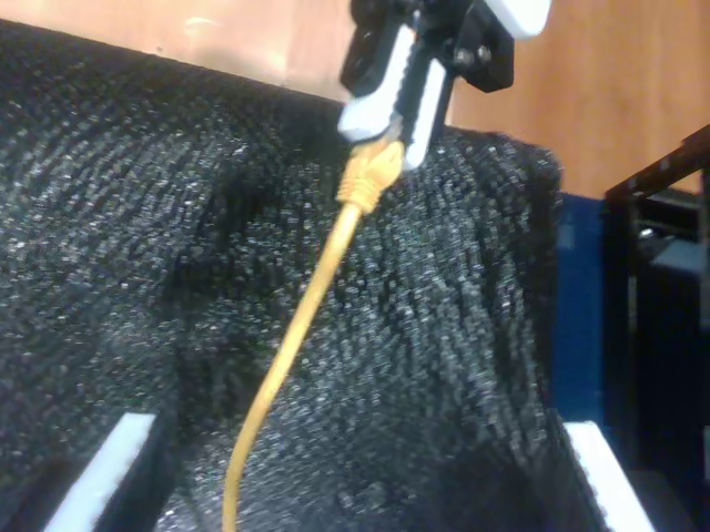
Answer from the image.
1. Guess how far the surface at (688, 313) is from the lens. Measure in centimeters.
65.5 centimeters or so.
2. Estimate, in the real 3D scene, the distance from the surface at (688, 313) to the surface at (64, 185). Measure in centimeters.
Around 56.1 centimeters, point to point.
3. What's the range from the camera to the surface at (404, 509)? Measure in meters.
Approximately 0.512 meters.
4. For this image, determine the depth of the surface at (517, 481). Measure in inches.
About 21.4 inches from the camera.
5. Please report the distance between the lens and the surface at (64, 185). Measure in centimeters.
48.1 centimeters, roughly.
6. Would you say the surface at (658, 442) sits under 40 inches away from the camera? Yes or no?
yes
